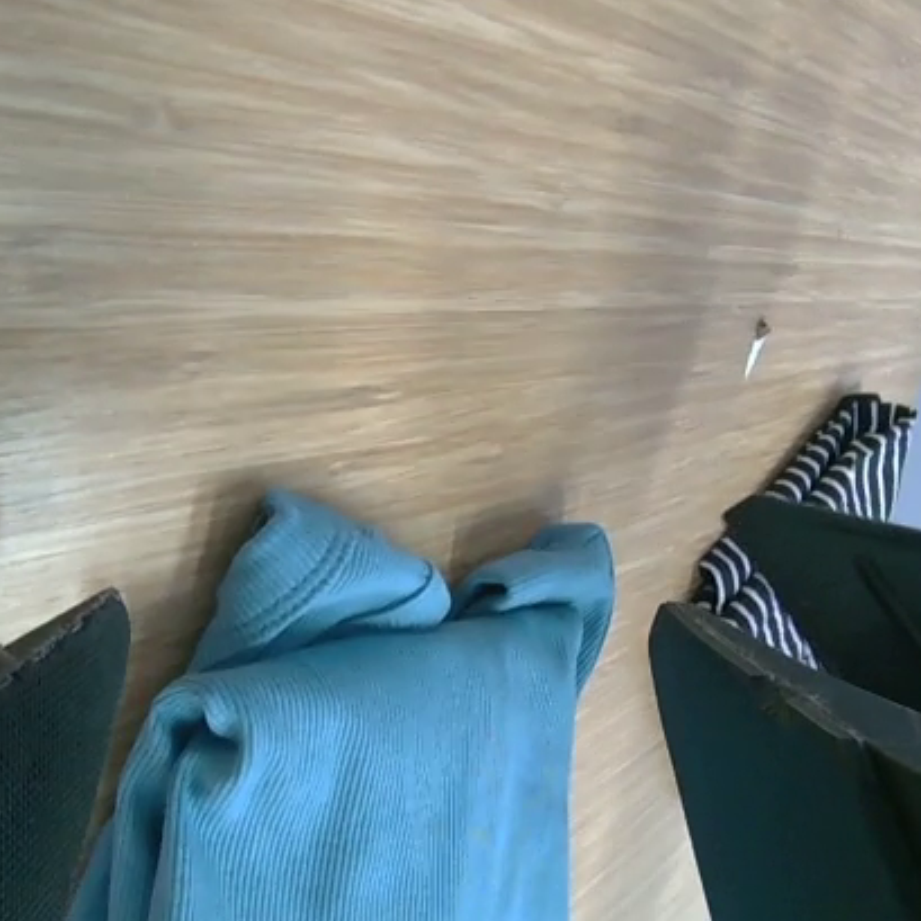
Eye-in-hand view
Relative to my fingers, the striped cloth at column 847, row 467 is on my right.
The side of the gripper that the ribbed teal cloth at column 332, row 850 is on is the left.
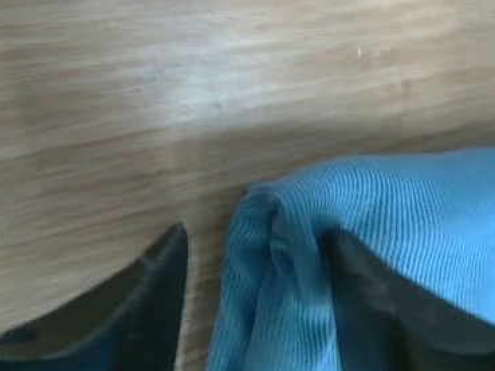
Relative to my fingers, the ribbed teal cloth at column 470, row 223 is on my right.
